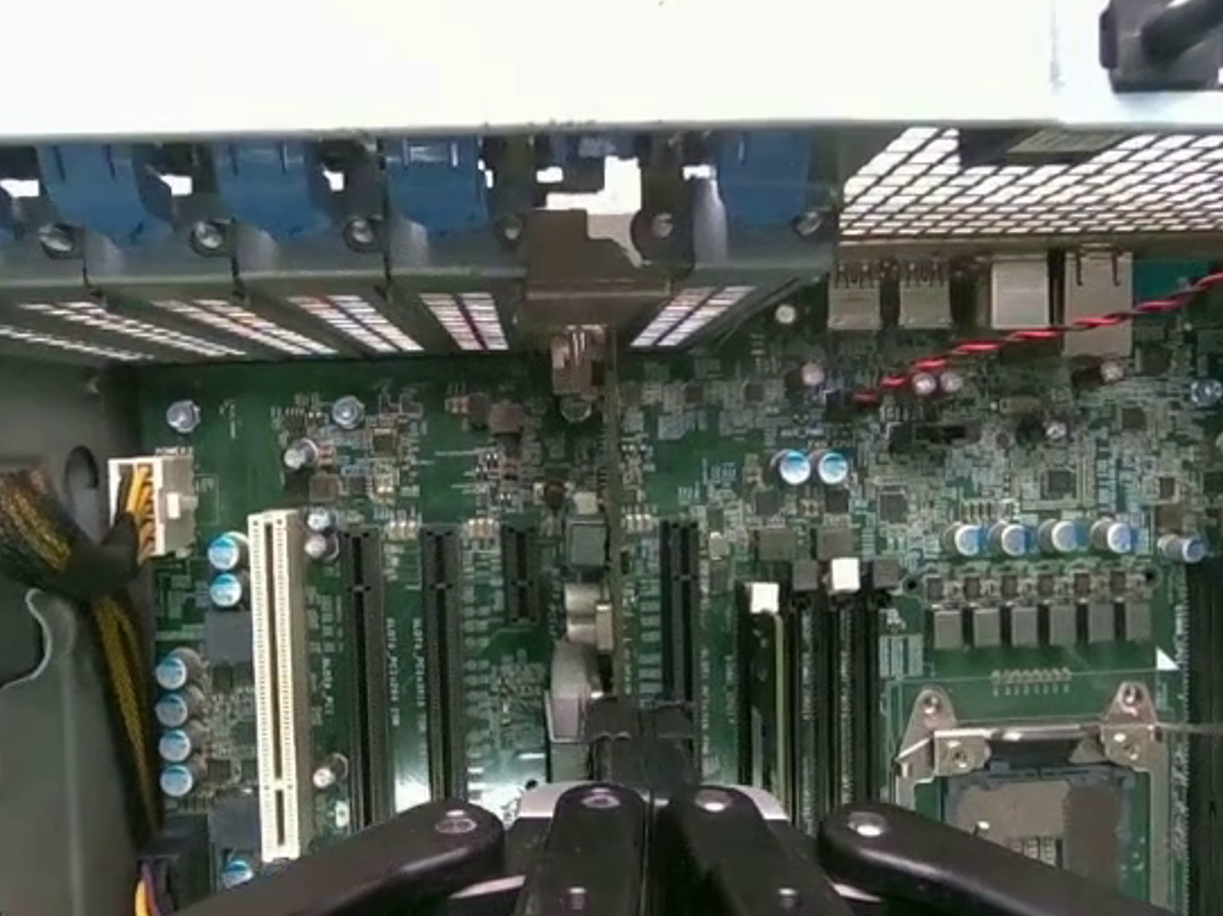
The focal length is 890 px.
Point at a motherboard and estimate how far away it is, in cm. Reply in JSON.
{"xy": [905, 592], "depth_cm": 23.5}
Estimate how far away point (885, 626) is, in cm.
23.5
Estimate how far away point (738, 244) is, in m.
0.122
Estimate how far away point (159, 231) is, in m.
0.115
